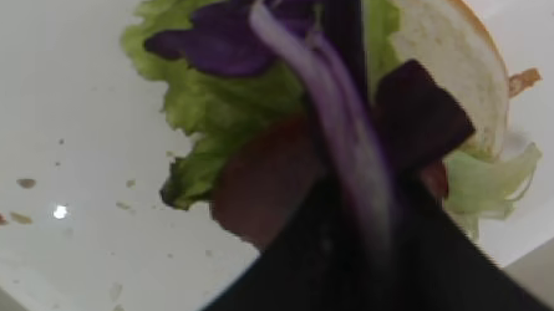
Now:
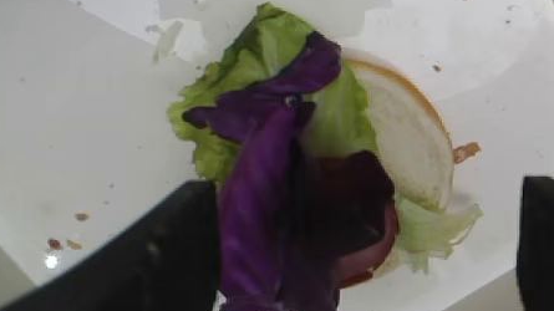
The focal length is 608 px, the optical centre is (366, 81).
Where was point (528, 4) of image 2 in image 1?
out of view
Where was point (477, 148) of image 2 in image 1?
[536, 76]
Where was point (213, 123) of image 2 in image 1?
[189, 53]
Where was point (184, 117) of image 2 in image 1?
[147, 46]
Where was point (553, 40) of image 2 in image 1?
out of view
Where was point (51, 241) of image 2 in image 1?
out of view
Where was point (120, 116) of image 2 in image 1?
[61, 49]
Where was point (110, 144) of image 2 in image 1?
[52, 88]
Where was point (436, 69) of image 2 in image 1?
out of view
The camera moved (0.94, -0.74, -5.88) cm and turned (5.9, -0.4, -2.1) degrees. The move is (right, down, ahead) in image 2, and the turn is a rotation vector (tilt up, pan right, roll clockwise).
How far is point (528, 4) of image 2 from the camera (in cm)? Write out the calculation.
Same point in image 1: out of view, so can't triangulate
Depth ≈ 23.7 cm
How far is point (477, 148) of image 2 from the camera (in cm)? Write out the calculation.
Same point in image 1: (536, 76)
Lens distortion: small
With the camera's turn undone = (536, 76) rotated by (-5.9, 0.4, 2.1) degrees = (540, 145)
Disparity in x = 540 − 477 = 63 px
Pixels from centre = 540 − 366 = 174 px
Depth = (focal length × move right − pixels from centre × move ahead) ÷ disparity = (608 × 0.94 − 174 × (-5.88)) ÷ 63 = (571.52 − (-1023.12)) ÷ 63 = 1594.64 ÷ 63 = 25.3 cm
